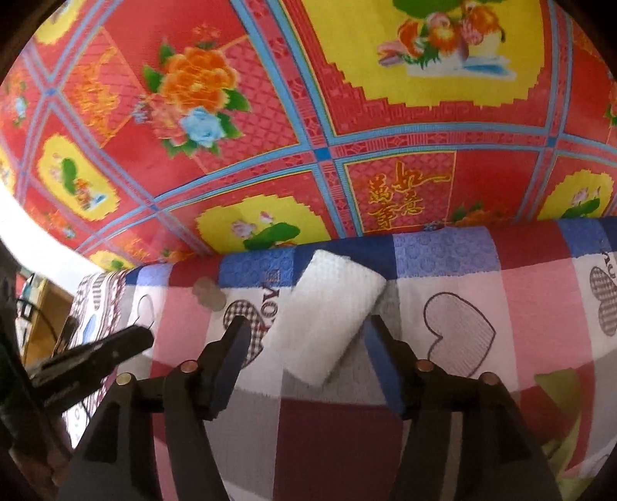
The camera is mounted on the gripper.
How far back from the lens is the white paper towel at (335, 295)?

14.1 cm

Please estimate the real-world length of the white paper towel at (335, 295), taking its longest visible dimension.

7.9 cm

